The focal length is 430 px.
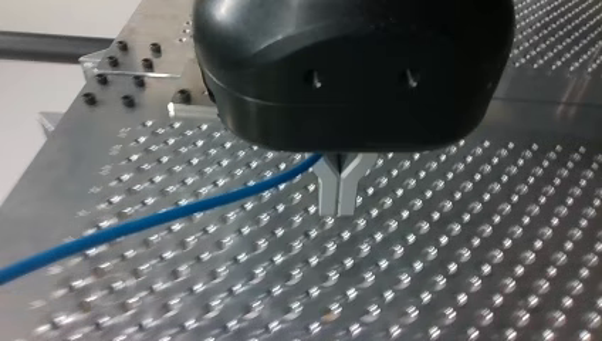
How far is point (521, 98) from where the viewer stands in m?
0.397

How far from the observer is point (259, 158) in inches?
11.96

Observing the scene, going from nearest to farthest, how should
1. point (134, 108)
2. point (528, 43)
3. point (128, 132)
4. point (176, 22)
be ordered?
1. point (128, 132)
2. point (134, 108)
3. point (176, 22)
4. point (528, 43)

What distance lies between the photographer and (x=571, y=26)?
1.773 feet

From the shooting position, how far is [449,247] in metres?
0.258

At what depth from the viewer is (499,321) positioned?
0.224 meters

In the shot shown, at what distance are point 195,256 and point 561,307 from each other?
20.1cm

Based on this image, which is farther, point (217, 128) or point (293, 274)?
point (217, 128)

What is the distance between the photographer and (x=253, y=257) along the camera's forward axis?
0.790ft

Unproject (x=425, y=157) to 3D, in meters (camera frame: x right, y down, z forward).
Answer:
(0.089, -0.020, 0.321)

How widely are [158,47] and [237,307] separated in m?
0.283

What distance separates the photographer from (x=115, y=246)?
0.782 feet

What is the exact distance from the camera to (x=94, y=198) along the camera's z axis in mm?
263

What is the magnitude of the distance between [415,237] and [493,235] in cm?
5.1

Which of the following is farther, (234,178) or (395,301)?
(234,178)

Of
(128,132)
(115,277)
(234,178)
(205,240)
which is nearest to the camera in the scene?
(115,277)

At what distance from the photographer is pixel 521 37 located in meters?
0.500

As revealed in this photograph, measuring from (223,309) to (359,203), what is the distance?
11.0 centimetres

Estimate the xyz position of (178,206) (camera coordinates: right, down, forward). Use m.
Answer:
(-0.077, 0.014, 0.261)

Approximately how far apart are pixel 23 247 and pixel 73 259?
0.029 m

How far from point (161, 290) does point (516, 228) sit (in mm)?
216

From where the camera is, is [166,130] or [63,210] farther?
[166,130]

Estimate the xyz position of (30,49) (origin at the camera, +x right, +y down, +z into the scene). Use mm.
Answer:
(-290, -142, 454)
